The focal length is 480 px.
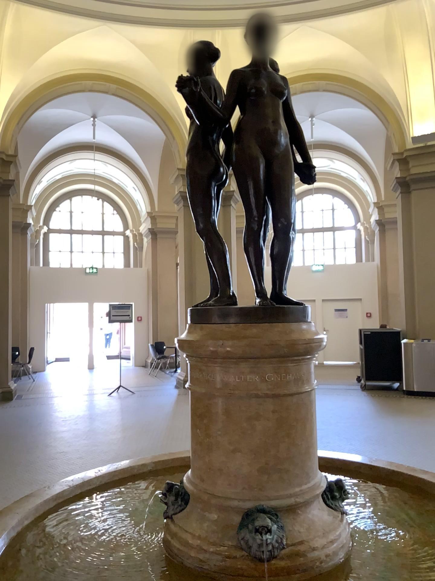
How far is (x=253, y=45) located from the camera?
162 centimetres

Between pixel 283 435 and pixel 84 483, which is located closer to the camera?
pixel 283 435

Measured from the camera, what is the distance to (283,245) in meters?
1.63

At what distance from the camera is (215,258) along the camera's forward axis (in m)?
1.72

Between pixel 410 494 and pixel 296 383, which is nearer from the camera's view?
pixel 296 383

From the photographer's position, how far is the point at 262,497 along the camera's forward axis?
1.50 metres

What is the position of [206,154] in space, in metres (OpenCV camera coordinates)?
(-0.04, -0.47, 1.69)

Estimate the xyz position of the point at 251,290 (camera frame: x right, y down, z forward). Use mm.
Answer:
(112, 6, 1638)

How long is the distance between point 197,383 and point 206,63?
1.14 m

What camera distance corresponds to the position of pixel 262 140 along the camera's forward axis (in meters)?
1.58

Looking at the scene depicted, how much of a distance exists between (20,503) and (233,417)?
1.02m

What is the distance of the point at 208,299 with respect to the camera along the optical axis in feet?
5.50

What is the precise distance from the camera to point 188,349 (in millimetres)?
1621

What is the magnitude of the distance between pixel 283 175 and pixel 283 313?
1.54 ft

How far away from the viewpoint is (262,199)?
158 centimetres

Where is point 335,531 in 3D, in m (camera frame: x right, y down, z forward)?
(0.37, 0.77, 1.54)

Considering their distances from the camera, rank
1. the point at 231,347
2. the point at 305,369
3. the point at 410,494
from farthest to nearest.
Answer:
the point at 410,494 > the point at 305,369 > the point at 231,347

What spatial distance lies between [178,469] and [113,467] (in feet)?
1.10

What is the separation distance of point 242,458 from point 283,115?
1142mm

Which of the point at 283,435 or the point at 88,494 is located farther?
the point at 88,494

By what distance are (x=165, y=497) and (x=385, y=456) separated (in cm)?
123

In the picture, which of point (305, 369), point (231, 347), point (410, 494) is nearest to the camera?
point (231, 347)

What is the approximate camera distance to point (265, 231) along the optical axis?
5.24 ft
